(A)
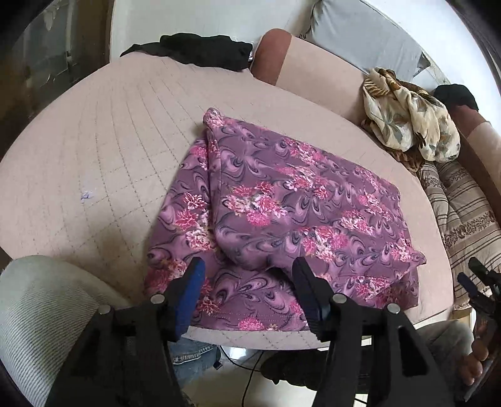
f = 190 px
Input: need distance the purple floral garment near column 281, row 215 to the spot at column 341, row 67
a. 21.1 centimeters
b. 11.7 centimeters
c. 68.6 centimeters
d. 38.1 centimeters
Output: c
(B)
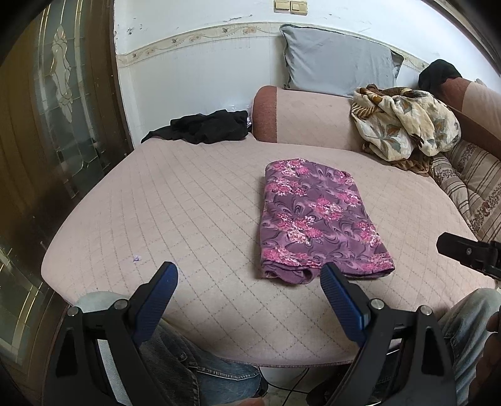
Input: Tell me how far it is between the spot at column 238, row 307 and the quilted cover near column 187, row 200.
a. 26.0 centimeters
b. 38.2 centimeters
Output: a
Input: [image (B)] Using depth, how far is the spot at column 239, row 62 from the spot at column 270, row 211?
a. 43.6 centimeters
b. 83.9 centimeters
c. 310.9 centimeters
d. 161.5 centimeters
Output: b
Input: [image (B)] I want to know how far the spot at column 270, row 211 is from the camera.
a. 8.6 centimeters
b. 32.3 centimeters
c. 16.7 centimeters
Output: b
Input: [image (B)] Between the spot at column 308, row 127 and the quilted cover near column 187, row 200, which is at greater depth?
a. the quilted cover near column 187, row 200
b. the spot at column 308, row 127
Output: b
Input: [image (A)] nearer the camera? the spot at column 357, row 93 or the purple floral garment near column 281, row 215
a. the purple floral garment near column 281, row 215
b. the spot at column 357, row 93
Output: a
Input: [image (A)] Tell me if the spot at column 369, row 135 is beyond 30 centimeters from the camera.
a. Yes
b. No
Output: a
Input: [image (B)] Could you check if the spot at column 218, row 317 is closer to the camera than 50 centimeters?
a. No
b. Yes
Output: b
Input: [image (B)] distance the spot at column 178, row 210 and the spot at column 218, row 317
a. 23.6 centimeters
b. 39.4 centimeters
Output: a
